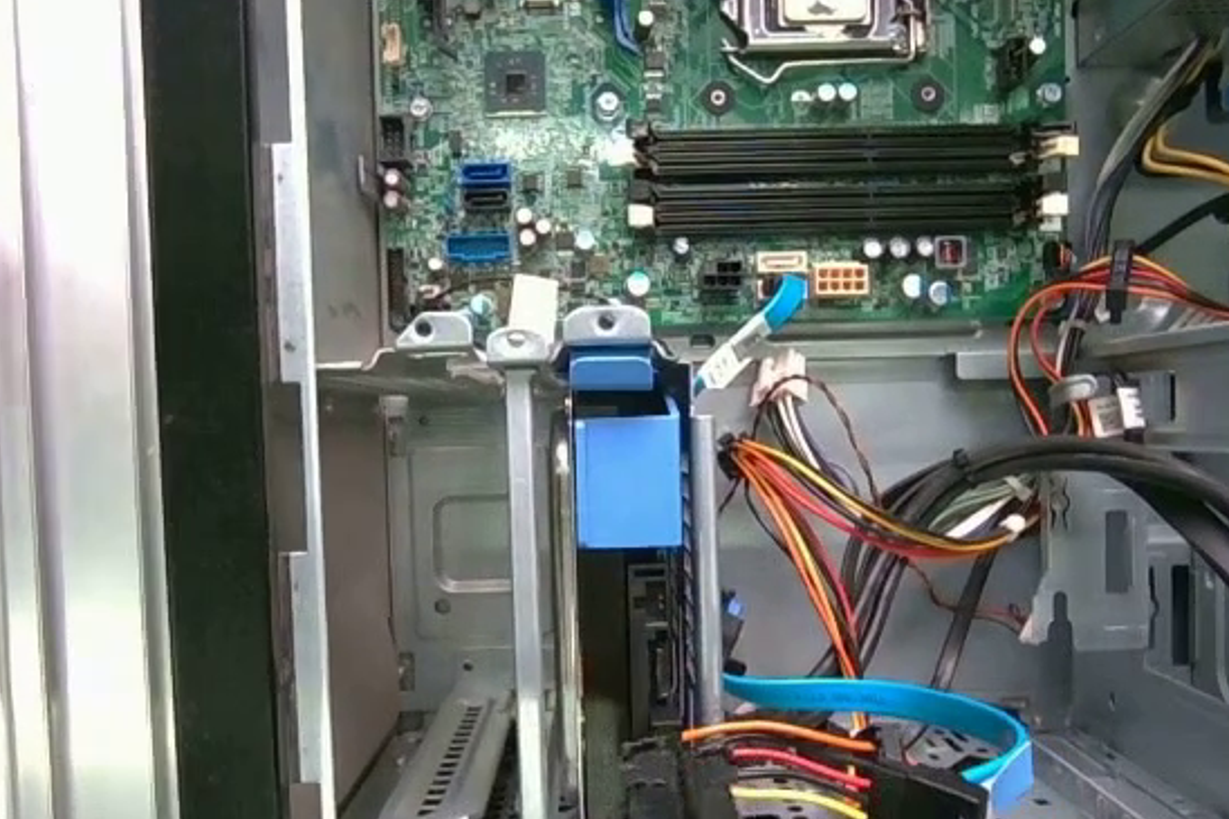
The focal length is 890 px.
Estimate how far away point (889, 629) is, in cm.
34.1
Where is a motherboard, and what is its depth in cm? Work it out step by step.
Position in the image: (660, 106)
Endpoints: (377, 117), (1064, 117)
Apparent size = 1064 - 377 = 687 px
Actual size: about 24.6 cm
Distance = focal length * actual size / apparent size = 890 * 24.6 / 687 = 31.9 cm
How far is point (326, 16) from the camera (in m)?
0.270
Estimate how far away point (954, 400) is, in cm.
33.4
